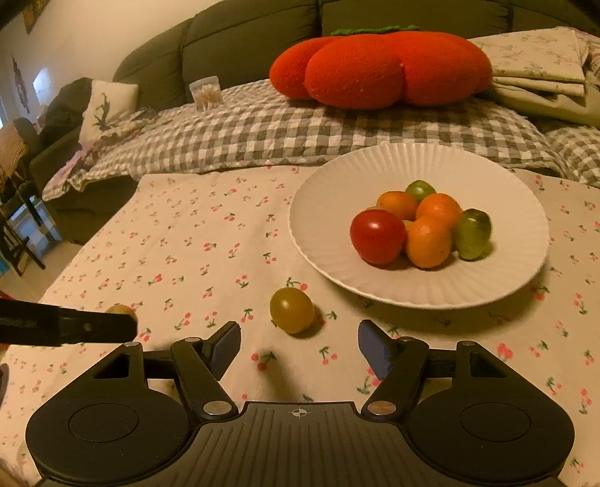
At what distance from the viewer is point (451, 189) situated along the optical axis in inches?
9.32

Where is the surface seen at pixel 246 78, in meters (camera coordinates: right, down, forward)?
(-0.184, -0.607, 0.788)

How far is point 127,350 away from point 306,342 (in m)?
0.12

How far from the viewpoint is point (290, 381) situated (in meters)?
0.16

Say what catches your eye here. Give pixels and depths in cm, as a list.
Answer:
- loose green fruit [291,309]: 17.7 cm

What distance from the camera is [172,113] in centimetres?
79.9

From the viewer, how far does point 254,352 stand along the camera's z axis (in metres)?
0.18

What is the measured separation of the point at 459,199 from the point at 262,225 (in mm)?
196

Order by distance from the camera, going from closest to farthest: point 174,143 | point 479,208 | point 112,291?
point 479,208, point 112,291, point 174,143

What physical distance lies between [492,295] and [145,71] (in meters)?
1.39

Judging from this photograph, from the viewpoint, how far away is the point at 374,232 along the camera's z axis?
174 mm

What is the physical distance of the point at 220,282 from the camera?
236 millimetres

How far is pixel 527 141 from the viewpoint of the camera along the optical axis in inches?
9.69

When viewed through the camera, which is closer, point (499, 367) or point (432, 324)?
point (499, 367)

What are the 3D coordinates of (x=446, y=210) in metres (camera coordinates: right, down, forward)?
(0.108, -0.036, 0.185)

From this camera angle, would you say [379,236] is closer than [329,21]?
Yes

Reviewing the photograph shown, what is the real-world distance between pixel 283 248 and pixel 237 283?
0.05 m

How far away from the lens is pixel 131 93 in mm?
890
